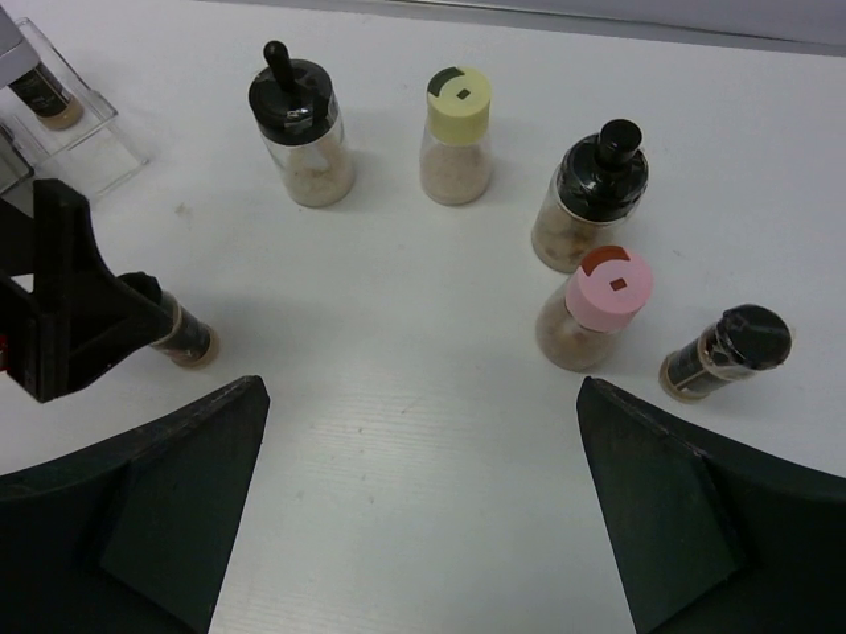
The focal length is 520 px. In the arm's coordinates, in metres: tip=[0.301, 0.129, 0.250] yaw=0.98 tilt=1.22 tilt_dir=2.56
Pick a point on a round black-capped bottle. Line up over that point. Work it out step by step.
Round black-capped bottle: pixel (296, 126)
Going straight down, the gripper lands at: (433, 463)
Gap right in the picture ≈ -0.092 m
Gap up in the picture ≈ 0.221 m
Picture right, in the arm's axes = (cos(yaw), sin(yaw)) = (cos(0.98), sin(0.98)) = (0.557, 0.830)
Picture up, in the arm's axes = (-sin(yaw), cos(yaw)) = (-0.830, 0.557)
Move = gap right · picture right + gap up · picture up = -0.092 · (0.557, 0.830) + 0.221 · (-0.830, 0.557) = (-0.235, 0.047) m
Goal = tip + move = (0.301, 0.129) + (-0.235, 0.047) = (0.066, 0.176) m
Distance to move = √((-0.235)² + 0.047²) = 0.240 m
Lined up before the move (within 0.02 m)? 0.240 ≥ 0.02, so no
